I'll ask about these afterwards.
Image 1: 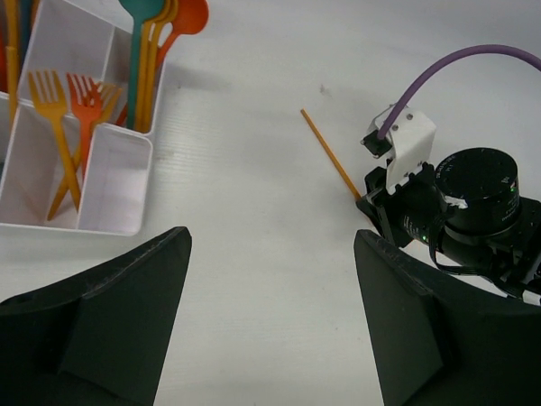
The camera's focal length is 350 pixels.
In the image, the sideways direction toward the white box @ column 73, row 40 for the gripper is left.
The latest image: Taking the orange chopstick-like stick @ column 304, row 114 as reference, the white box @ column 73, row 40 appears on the left side in the photo.
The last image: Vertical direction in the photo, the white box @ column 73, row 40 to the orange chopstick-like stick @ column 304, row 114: down.
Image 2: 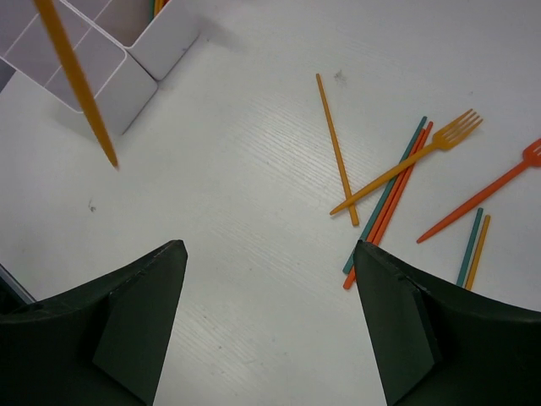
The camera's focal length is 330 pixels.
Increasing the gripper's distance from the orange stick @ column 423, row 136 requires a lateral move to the left.
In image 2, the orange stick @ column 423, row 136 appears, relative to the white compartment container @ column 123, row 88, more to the right.
